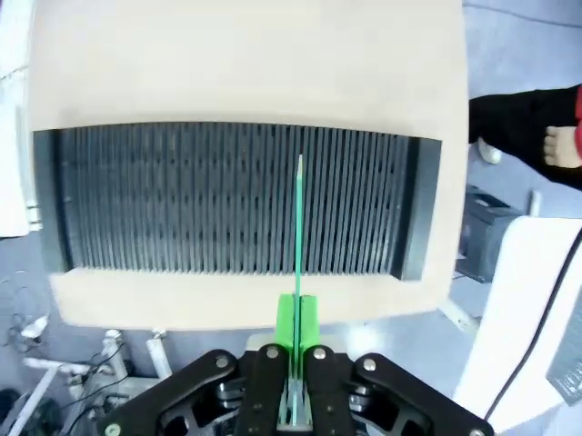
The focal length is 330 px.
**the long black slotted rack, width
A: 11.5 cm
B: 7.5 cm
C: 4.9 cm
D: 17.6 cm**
D

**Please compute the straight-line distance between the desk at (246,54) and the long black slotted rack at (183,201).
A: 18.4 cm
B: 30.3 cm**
A

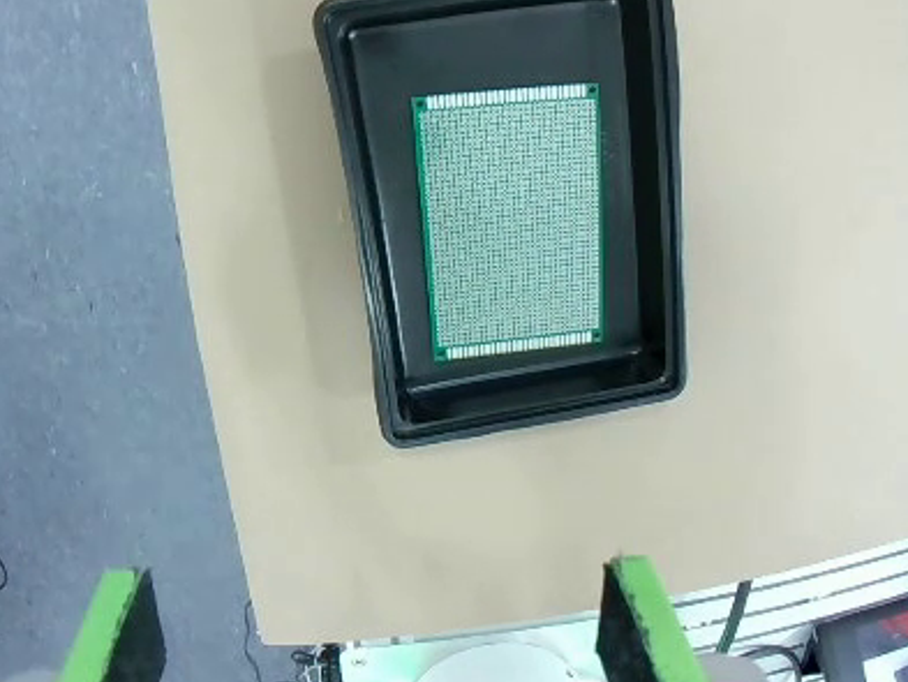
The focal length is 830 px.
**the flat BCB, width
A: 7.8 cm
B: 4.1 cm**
A

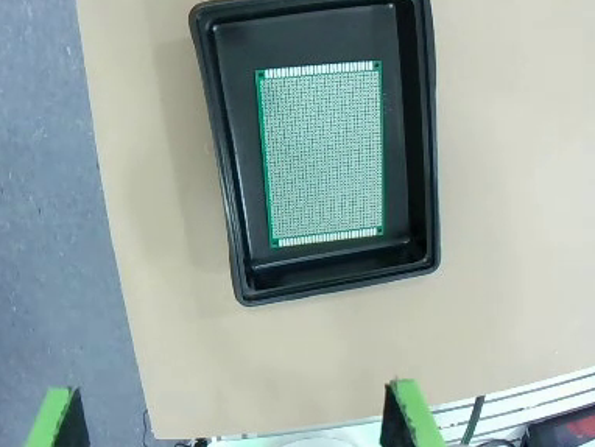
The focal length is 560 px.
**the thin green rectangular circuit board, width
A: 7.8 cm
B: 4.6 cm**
A

